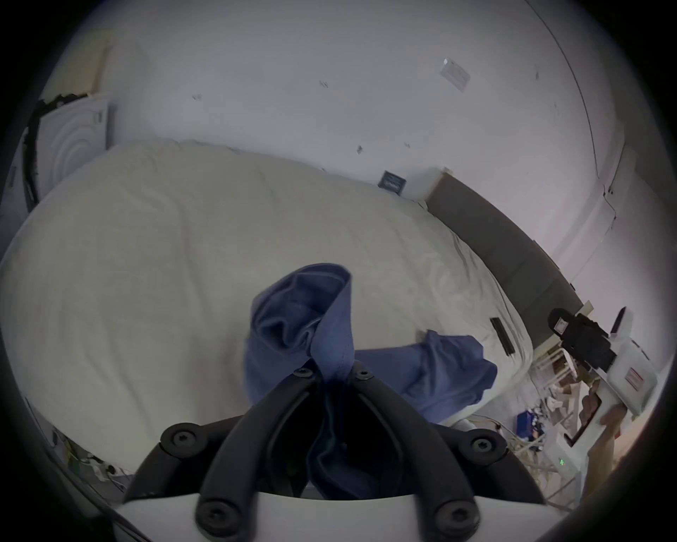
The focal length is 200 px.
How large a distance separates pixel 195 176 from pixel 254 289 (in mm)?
496

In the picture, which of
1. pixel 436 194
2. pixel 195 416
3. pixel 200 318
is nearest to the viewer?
pixel 195 416

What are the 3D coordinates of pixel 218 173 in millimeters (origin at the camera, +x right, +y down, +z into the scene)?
(-412, -338, 555)

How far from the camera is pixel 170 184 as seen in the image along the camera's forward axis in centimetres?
41.1

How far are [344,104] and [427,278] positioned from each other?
3.158ft

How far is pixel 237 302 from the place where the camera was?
0.944 feet

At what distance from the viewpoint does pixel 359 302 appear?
1.303 ft

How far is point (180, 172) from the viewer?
0.476 metres

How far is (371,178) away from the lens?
3.827 feet

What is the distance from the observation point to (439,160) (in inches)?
44.48

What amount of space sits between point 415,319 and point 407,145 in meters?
1.104

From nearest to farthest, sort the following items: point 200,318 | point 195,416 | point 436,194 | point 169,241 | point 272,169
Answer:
1. point 195,416
2. point 200,318
3. point 169,241
4. point 272,169
5. point 436,194

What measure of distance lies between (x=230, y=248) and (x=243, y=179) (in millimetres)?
379

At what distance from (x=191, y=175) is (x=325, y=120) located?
741 mm

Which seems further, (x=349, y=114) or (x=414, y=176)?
(x=414, y=176)

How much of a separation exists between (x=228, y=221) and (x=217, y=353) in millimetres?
304

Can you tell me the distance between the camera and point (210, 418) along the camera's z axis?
16.3cm

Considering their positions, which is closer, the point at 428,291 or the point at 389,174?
the point at 428,291

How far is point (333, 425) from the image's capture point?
8.3cm

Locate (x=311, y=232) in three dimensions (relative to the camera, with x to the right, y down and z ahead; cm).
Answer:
(-7.0, -10.1, 50.4)

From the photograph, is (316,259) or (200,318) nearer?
(200,318)

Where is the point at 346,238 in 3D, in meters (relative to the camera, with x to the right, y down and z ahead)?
(0.021, -0.095, 0.552)

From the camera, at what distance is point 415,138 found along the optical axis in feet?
3.300
